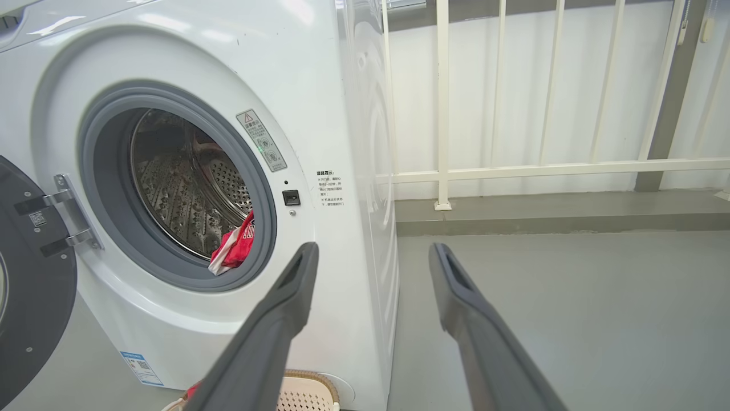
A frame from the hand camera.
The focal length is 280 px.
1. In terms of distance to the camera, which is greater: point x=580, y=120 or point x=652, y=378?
Point x=580, y=120
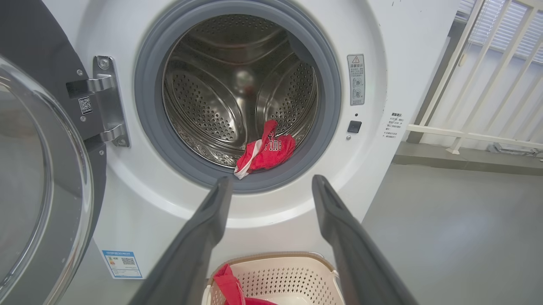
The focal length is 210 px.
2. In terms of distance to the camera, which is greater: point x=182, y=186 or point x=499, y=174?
Point x=499, y=174
